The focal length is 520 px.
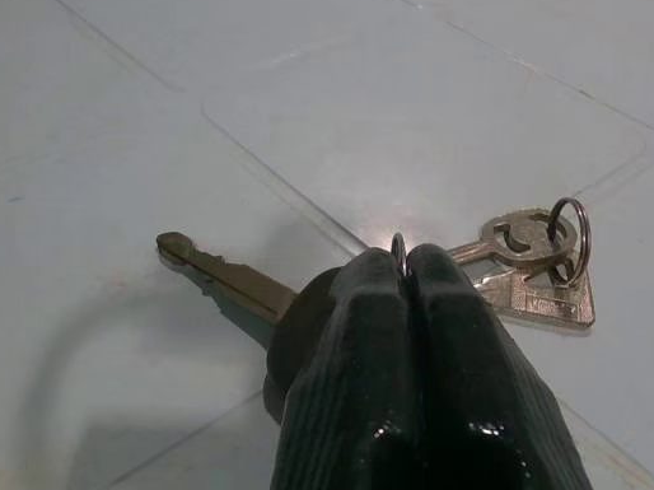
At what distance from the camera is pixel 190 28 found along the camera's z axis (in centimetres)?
19.6

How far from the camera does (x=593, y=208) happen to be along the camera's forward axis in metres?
0.14

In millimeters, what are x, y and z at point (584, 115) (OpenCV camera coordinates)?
(85, -43, 167)

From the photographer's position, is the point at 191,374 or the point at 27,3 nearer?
the point at 191,374

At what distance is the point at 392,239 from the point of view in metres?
0.13

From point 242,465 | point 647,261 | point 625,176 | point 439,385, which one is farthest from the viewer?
point 625,176

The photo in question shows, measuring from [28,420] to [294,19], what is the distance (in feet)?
0.54

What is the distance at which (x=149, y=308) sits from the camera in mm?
117

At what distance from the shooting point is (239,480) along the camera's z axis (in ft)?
0.32

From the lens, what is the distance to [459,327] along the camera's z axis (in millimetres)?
67

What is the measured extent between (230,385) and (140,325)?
0.082ft

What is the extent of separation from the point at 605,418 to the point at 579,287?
0.04m

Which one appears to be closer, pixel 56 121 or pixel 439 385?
pixel 439 385

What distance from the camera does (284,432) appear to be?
6.8 cm

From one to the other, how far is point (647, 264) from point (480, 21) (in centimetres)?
12.7

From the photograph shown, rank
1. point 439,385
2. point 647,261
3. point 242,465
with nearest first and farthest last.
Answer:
point 439,385, point 242,465, point 647,261

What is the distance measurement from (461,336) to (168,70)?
151 millimetres

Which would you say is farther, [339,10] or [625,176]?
[339,10]

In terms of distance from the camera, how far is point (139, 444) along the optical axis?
0.10 m

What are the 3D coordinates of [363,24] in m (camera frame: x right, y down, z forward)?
(0.014, -0.086, 0.201)

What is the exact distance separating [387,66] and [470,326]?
0.14 metres

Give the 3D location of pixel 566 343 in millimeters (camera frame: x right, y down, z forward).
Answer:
(54, 22, 115)

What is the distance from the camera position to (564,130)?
0.16 metres
